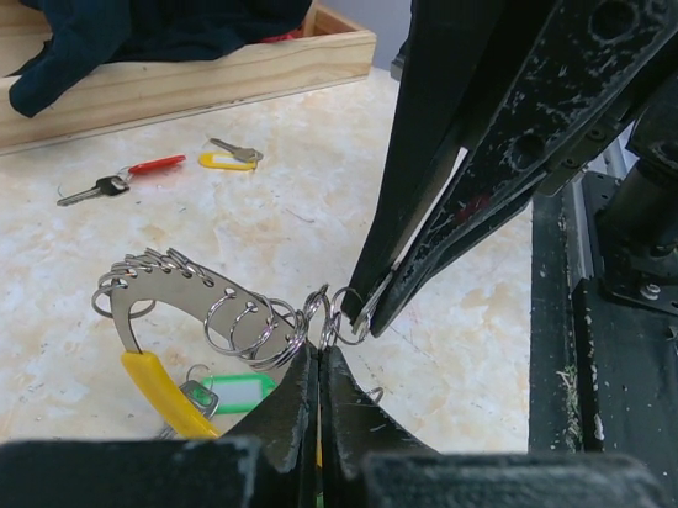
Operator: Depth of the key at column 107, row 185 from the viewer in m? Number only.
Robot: 0.372
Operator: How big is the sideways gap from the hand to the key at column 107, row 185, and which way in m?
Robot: left by 0.166
